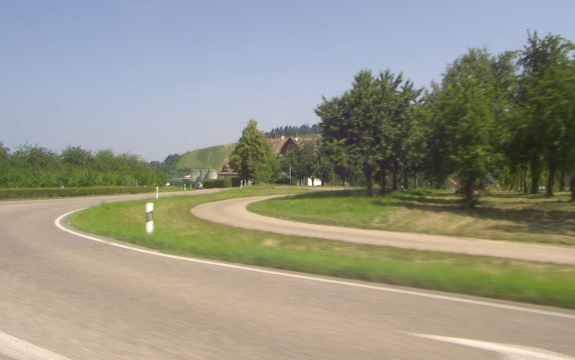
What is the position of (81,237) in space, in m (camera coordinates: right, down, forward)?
(-5.40, 1.44, 12.29)

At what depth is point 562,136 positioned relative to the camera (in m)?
18.2

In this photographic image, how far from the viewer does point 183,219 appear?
19457mm

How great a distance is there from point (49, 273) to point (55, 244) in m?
3.60

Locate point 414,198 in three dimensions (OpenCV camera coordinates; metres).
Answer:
(9.16, 1.30, 31.22)

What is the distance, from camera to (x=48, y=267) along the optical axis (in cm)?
807

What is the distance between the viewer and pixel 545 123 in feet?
57.9

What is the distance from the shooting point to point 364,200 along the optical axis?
26161mm

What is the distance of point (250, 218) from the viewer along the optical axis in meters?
20.3

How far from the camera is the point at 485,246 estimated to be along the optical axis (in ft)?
38.7

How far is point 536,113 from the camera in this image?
18360mm

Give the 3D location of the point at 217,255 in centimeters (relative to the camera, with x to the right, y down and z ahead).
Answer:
(-132, 139, 871)

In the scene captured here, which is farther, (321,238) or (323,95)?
(323,95)

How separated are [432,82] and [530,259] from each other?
36759 millimetres

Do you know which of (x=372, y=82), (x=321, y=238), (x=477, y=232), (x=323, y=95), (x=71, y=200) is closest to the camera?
(x=321, y=238)

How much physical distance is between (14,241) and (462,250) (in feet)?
36.6

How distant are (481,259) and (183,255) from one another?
6.39m

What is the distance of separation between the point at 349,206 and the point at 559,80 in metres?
10.6

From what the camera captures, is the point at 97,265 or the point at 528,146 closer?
the point at 97,265

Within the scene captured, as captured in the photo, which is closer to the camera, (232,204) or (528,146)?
(528,146)

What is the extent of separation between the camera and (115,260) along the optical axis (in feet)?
28.7

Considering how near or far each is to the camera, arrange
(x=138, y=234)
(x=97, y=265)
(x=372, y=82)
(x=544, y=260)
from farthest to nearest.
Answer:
1. (x=372, y=82)
2. (x=138, y=234)
3. (x=544, y=260)
4. (x=97, y=265)

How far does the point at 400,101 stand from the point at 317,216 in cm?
1245
